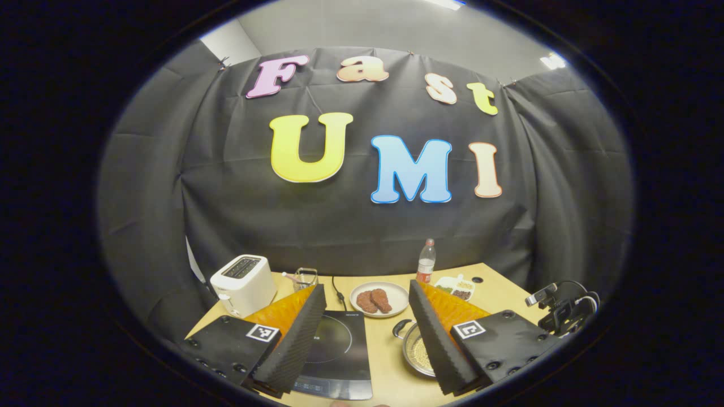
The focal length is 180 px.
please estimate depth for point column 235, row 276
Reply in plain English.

As far as I can tell, point column 235, row 276 is 38.7 cm from the camera.

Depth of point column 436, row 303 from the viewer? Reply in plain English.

From the viewpoint of this photo, point column 436, row 303 is 10.2 cm away.

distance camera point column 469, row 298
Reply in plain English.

Measured from the camera, point column 469, row 298 is 47.3 cm away.

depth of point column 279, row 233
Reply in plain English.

In camera coordinates, point column 279, row 233 has a depth of 68.9 cm.

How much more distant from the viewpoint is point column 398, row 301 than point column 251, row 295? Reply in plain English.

Behind point column 251, row 295, at a greater camera distance, sits point column 398, row 301, by 15.8 cm.

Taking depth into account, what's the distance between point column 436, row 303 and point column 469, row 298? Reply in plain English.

A straight line from point column 436, row 303 to point column 469, row 298 would be 57.8 cm long.

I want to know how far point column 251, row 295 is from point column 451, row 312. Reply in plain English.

The distance from point column 251, row 295 to point column 451, row 312 is 52.4 cm.

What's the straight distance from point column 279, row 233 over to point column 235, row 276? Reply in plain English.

distance from point column 279, row 233 to point column 235, row 276 is roughly 31.7 cm

